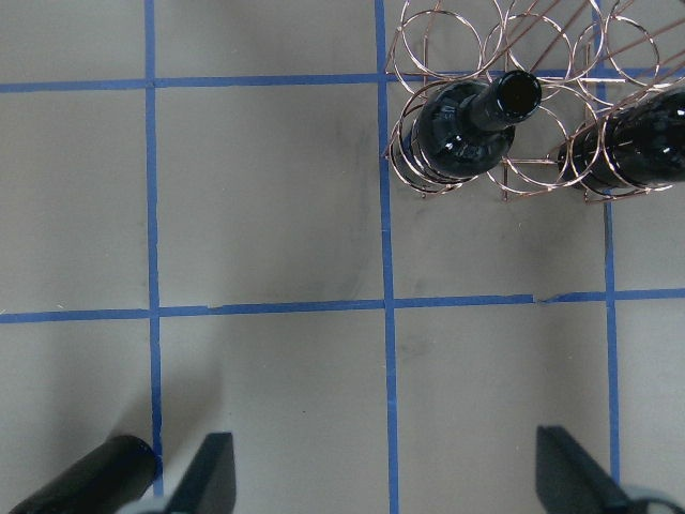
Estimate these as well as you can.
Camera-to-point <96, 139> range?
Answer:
approx. 0.513 meters
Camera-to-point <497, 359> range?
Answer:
approx. 0.525 meters
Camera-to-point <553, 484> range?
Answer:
approx. 0.133 meters
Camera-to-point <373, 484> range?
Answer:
approx. 0.519 meters
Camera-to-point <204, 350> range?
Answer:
approx. 0.515 meters
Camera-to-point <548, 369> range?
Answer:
approx. 0.526 meters
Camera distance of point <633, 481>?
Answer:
approx. 0.528 meters
